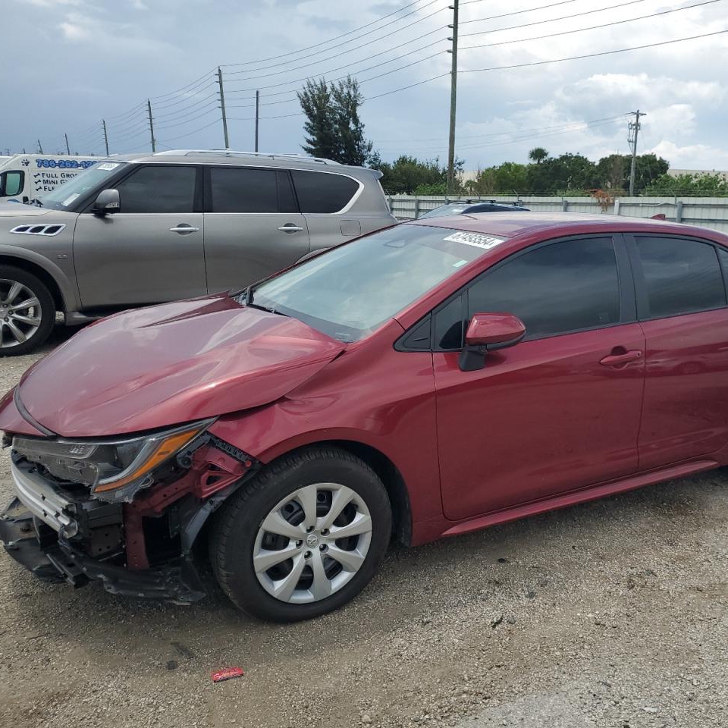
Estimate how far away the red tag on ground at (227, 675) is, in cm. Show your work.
Opposite edges: (211, 678), (243, 670)
Real size ≈ 11.6 cm
Apparent size = √((243 − 211)² + (678 − 670)²) = 33 px
Focal length ≈ 740 px
Distance from the camera = focal length × real size / apparent size = 740 × 11.6 / 33 = 260.1 cm
